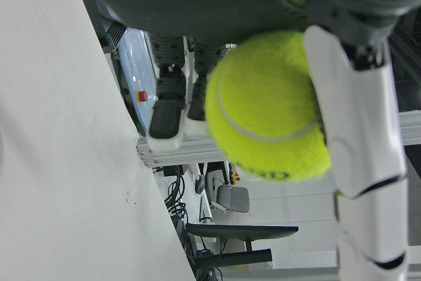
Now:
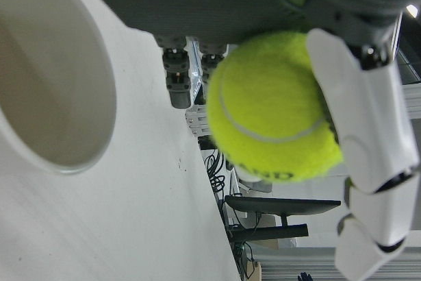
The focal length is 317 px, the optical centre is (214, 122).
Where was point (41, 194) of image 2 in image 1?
out of view
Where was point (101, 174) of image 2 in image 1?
[24, 220]
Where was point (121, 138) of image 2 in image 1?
[52, 180]
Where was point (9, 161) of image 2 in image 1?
out of view
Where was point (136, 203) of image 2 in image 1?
[69, 245]
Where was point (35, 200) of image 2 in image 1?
out of view
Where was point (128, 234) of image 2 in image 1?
[57, 277]
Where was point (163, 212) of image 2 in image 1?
[105, 250]
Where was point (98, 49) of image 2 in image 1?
out of view
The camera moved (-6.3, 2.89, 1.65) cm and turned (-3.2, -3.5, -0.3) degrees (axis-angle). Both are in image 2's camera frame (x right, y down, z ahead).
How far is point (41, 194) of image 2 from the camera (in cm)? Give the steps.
In image 1: out of view, so can't triangulate
Depth ≈ 25.5 cm
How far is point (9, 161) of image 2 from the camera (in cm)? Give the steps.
In image 1: out of view, so can't triangulate
Depth ≈ 12.4 cm
